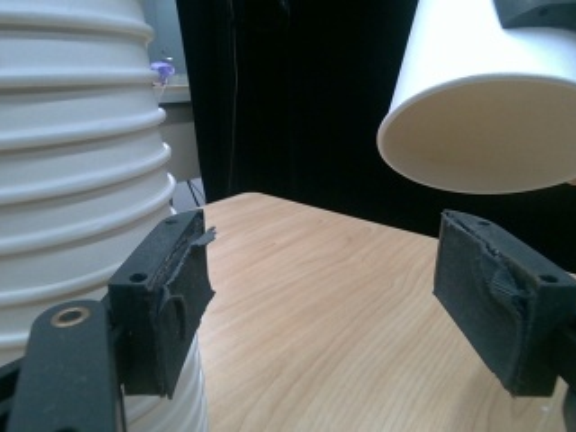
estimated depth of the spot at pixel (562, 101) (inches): 5.2
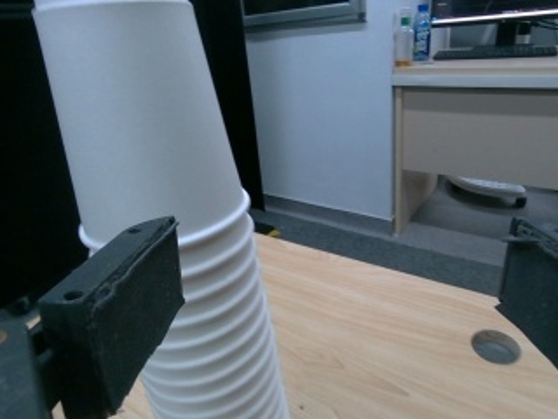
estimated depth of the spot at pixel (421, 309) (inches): 18.2
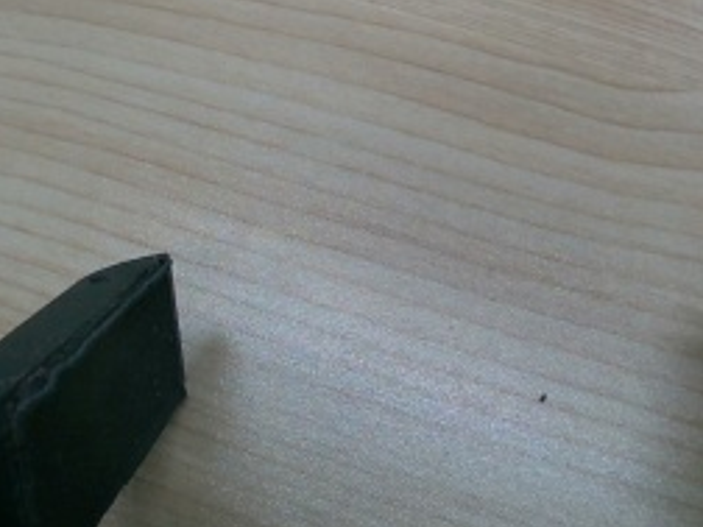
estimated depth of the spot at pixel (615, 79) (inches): 4.7
